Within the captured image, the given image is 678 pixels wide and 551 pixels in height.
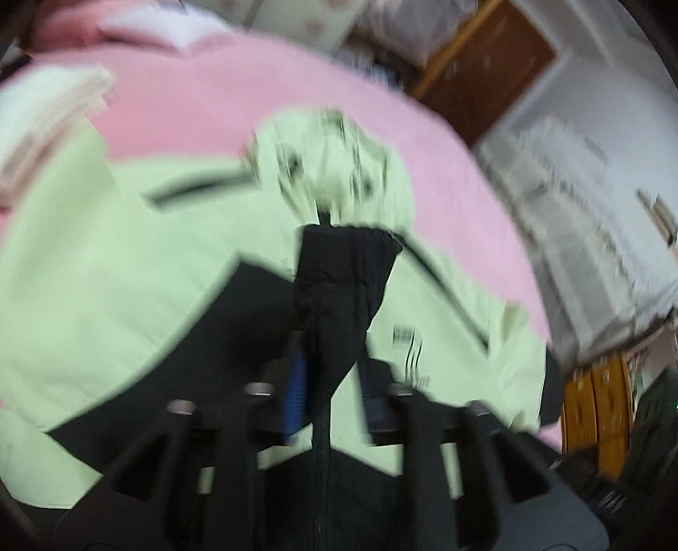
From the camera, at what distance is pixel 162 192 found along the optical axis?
166 millimetres

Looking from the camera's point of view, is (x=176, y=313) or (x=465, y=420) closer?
(x=465, y=420)

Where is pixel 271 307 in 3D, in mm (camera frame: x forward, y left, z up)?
(175, 44, -23)

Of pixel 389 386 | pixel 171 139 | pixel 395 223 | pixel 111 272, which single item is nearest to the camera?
pixel 389 386

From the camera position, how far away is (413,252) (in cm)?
29.0

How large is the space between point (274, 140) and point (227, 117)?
0.082 meters

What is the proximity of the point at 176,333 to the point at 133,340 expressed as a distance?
0.029 m

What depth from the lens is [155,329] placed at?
0.128 meters

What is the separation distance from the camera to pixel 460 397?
8.95 inches

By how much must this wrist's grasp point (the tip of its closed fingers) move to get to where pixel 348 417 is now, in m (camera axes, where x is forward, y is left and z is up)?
(0.037, -0.010, -0.068)

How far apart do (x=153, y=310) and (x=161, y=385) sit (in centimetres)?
4.5

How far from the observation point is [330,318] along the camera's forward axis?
0.337 feet

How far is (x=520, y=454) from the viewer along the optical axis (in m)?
0.045

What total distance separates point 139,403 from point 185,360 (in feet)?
0.134

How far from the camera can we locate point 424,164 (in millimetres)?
496

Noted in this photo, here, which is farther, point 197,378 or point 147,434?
point 197,378

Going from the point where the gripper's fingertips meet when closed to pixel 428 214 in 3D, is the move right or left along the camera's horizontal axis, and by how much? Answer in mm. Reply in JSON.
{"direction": "right", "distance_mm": 141}

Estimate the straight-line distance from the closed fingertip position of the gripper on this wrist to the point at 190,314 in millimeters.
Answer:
92

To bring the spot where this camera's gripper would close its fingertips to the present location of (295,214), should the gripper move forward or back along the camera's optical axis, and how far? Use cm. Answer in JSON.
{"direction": "forward", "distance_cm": 9.7}

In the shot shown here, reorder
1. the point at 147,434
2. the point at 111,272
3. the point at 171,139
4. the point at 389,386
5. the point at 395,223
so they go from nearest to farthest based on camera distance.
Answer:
the point at 147,434, the point at 389,386, the point at 111,272, the point at 171,139, the point at 395,223

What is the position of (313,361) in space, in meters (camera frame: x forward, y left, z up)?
(0.105, 0.009, -0.037)

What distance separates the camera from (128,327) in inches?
4.57

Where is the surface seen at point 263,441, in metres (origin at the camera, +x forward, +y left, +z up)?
(0.064, 0.021, -0.050)

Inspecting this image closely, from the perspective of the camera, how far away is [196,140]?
0.710ft

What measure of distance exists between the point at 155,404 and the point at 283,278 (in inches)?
4.91

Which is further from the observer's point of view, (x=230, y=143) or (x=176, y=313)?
(x=230, y=143)

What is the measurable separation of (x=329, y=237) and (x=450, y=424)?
0.081 meters
